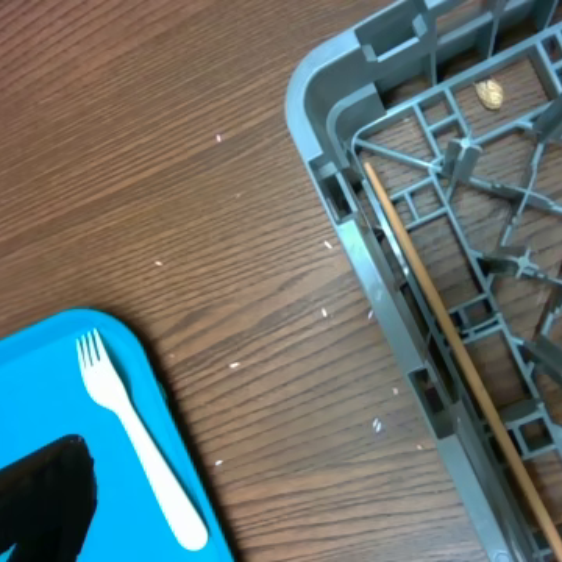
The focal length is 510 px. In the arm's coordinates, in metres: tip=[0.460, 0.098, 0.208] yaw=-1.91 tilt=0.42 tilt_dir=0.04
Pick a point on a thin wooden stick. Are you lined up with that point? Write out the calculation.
Thin wooden stick: at (481, 395)
Going straight down, the gripper lands at: (391, 323)
Gap right in the picture: about 0.051 m
Gap up in the picture: about -0.036 m
Picture right, in the arm's axes = (cos(yaw), sin(yaw)) = (cos(-1.91), sin(-1.91)) = (-0.333, -0.943)
Picture up, in the arm's axes = (-sin(yaw), cos(yaw)) = (0.943, -0.333)
Move = gap right * picture right + gap up * picture up = 0.051 * (-0.333, -0.943) + (-0.036) * (0.943, -0.333) = (-0.051, -0.036) m
Goal = tip + move = (0.460, 0.098) + (-0.051, -0.036) = (0.409, 0.062) m
Distance to move = sqrt((-0.051)^2 + (-0.036)^2) = 0.062 m
Lined up (within 0.02 m)? 0.062 >= 0.02, so no
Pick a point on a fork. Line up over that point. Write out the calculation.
Fork: at (103, 381)
Going straight down, the gripper lands at: (391, 323)
Gap right in the picture: about -0.187 m
Gap up in the picture: about -0.043 m
Picture right, in the arm's axes = (cos(yaw), sin(yaw)) = (cos(-1.91), sin(-1.91)) = (-0.333, -0.943)
Picture up, in the arm's axes = (-sin(yaw), cos(yaw)) = (0.943, -0.333)
Move = gap right * picture right + gap up * picture up = -0.187 * (-0.333, -0.943) + (-0.043) * (0.943, -0.333) = (0.022, 0.191) m
Goal = tip + move = (0.460, 0.098) + (0.022, 0.191) = (0.482, 0.289) m
Distance to move = sqrt(0.022^2 + 0.191^2) = 0.192 m
Lined up already (within 0.02 m)? 0.192 >= 0.02, so no
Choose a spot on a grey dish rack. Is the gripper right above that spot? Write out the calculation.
Grey dish rack: at (394, 52)
Going straight down, the gripper lands at: (391, 323)
Gap right in the picture: about 0.004 m
Gap up in the picture: about 0.129 m
Picture right, in the arm's axes = (cos(yaw), sin(yaw)) = (cos(-1.91), sin(-1.91)) = (-0.333, -0.943)
Picture up, in the arm's axes = (-sin(yaw), cos(yaw)) = (0.943, -0.333)
Move = gap right * picture right + gap up * picture up = 0.004 * (-0.333, -0.943) + 0.129 * (0.943, -0.333) = (0.120, -0.047) m
Goal = tip + move = (0.460, 0.098) + (0.120, -0.047) = (0.580, 0.051) m
Distance to move = sqrt(0.120^2 + (-0.047)^2) = 0.129 m
Lined up (within 0.02 m)? 0.129 >= 0.02, so no
